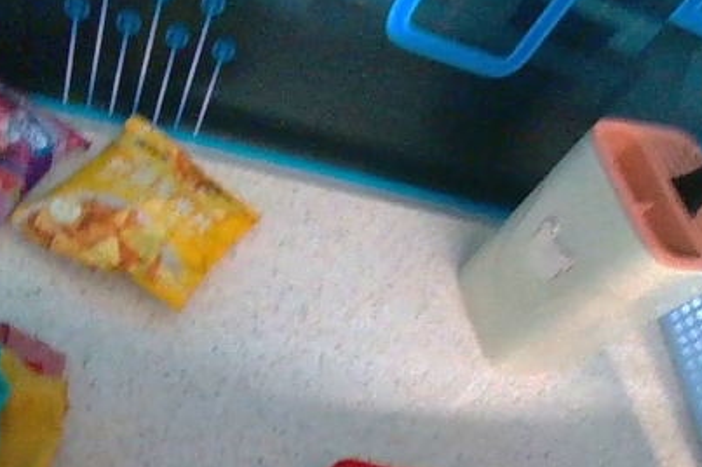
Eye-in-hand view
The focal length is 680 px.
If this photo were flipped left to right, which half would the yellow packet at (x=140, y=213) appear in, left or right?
Right.
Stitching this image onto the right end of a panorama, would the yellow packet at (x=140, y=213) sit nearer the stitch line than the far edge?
Yes.
